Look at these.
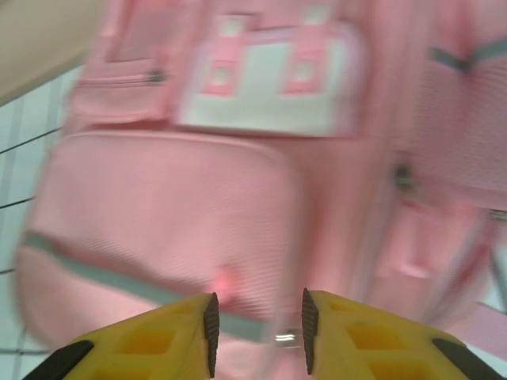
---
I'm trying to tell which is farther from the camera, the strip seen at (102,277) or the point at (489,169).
Of the pair the strip seen at (102,277) and the point at (489,169), the one farther out is the strip seen at (102,277).
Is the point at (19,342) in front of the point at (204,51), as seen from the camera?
No.
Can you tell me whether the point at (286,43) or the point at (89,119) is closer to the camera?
Depth-wise, of the point at (286,43) and the point at (89,119), the nearer is the point at (286,43).
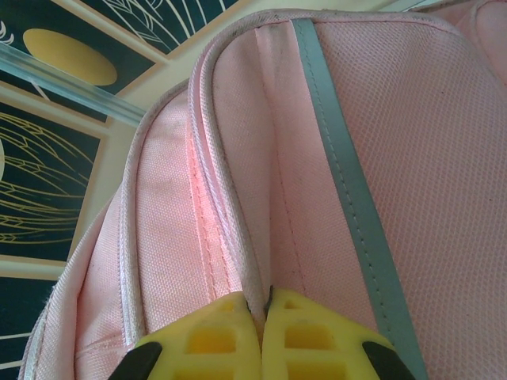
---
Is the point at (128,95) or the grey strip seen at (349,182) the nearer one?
Measured from the camera, the closer of the point at (128,95) and the grey strip seen at (349,182) is the grey strip seen at (349,182).
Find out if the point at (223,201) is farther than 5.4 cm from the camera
Yes.
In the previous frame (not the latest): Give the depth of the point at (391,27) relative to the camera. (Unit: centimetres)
The point at (391,27) has a depth from the camera of 17 cm.
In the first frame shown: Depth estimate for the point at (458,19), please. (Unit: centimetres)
In camera coordinates, the point at (458,19) has a depth of 16 cm.
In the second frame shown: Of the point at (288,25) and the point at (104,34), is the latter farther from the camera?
Yes.
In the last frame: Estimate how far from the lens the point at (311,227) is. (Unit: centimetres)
The point at (311,227) has a depth from the camera of 12 cm.
